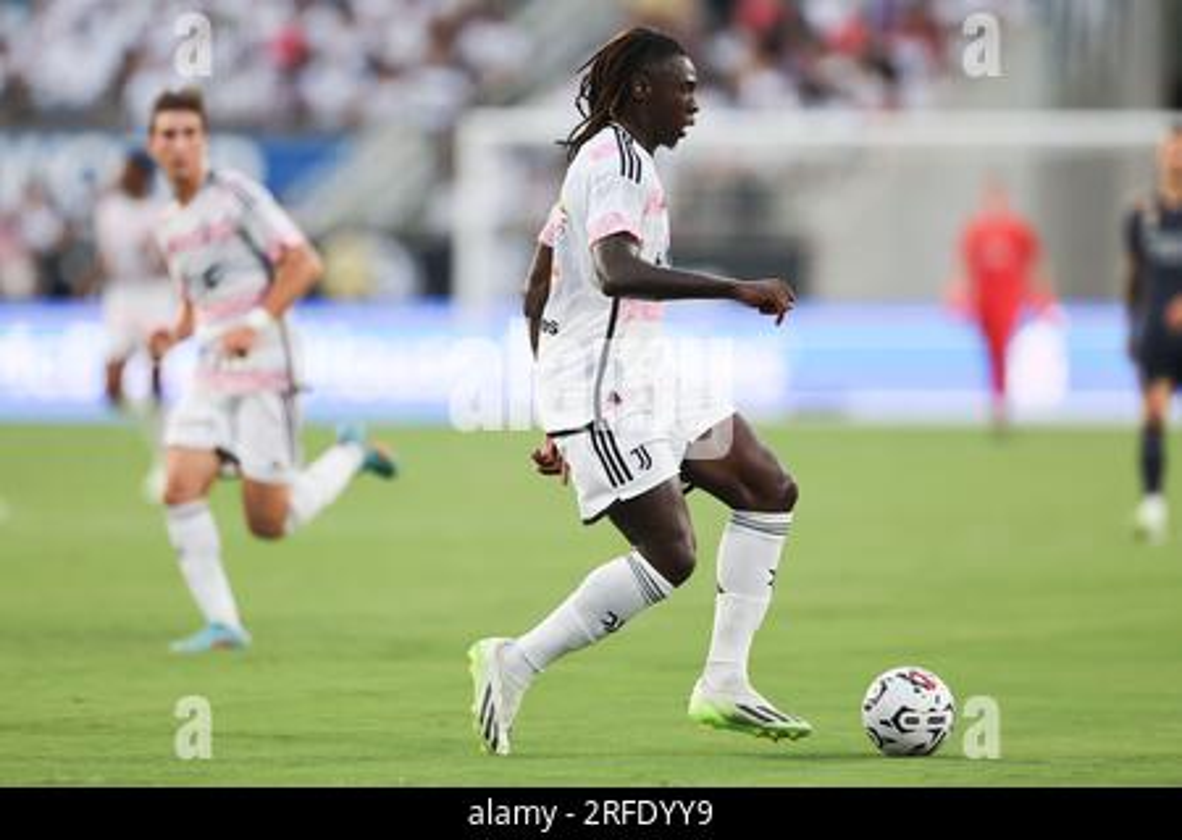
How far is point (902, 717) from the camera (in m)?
9.609
